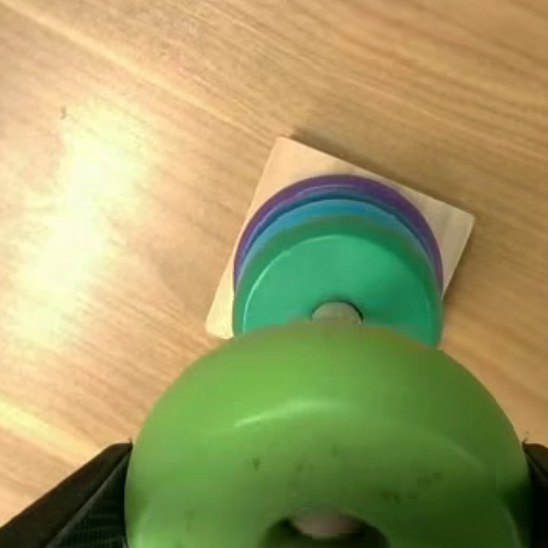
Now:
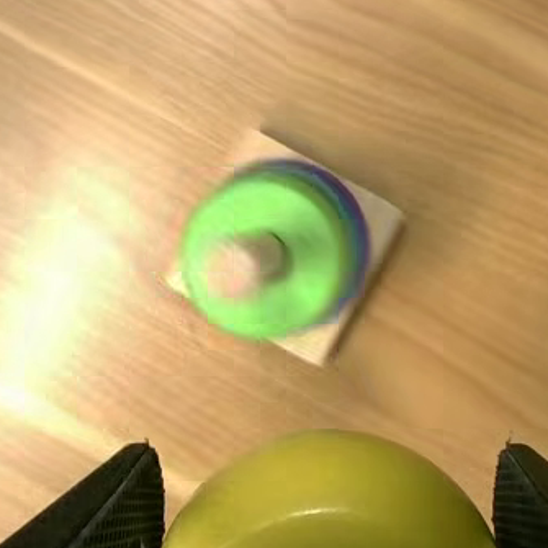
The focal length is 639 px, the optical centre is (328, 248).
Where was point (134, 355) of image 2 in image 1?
[165, 379]
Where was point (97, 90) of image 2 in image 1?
[114, 70]
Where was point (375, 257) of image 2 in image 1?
[445, 277]
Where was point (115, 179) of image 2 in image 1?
[138, 176]
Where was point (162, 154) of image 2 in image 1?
[194, 147]
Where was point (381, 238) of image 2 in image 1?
[450, 252]
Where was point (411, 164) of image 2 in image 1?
[491, 159]
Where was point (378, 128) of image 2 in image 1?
[452, 116]
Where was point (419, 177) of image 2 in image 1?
[500, 175]
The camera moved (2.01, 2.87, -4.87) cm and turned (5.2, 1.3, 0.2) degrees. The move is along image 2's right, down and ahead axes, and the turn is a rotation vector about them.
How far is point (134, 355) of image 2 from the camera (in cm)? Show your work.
Same point in image 1: (165, 379)
Lens distortion: small
Without the rotation = (165, 379) rotated by (-5.2, -1.3, -0.2) degrees = (146, 442)
Shift in y = 442 − 355 = 87 px
Pixels from centre = 442 − 248 = 194 px
Depth = (focal length × move down − pixels from centre × move ahead) ÷ shift = (639 × 2.87 − 194 × (-4.87)) ÷ 87 = (1833.93 − (-944.78)) ÷ 87 = 2778.71 ÷ 87 = 31.9 cm
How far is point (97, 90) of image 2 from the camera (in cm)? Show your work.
Same point in image 1: (114, 70)
Lens distortion: small
Without the rotation = (114, 70) rotated by (-5.2, -1.3, -0.2) degrees = (102, 131)
Shift in y = 131 − 90 = 41 px
Pixels from centre = 131 − 248 = -117 px
Depth = (focal length × move down − pixels from centre × move ahead) ÷ shift = (639 × 2.87 − (-117) × (-4.87)) ÷ 41 = (1833.93 − 569.79) ÷ 41 = 1264.14 ÷ 41 = 30.8 cm
